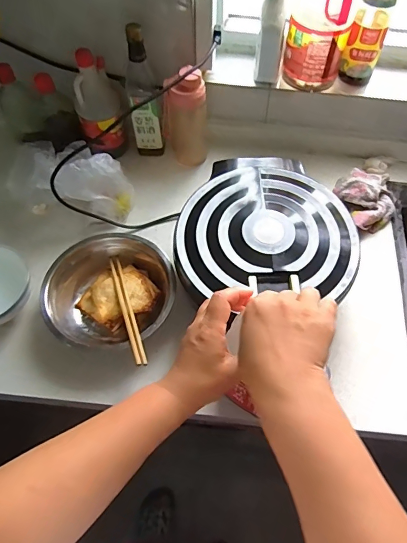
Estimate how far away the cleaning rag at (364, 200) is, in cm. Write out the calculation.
Edge pixels: (351, 171), (386, 224)
True size: about 13.2 cm
Size in the image = sqrt((386 - 351)^2 + (224 - 171)^2) = 64 px
Focal length: about 400 px
Distance from the camera = focal length * true size / size in the image = 400 * 13.2 / 64 = 82.5 cm
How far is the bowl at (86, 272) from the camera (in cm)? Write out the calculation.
Edge pixels: (40, 290), (176, 290)
True size: about 24.1 cm
Size in the image = 176 - 40 = 136 px
Distance from the camera = focal length * true size / size in the image = 400 * 24.1 / 136 = 70.9 cm
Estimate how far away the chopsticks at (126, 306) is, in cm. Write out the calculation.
Edge pixels: (112, 259), (142, 365)
True size: about 18.6 cm
Size in the image = sqrt((142 - 112)^2 + (365 - 259)^2) = 110 px
Distance from the camera = focal length * true size / size in the image = 400 * 18.6 / 110 = 67.6 cm
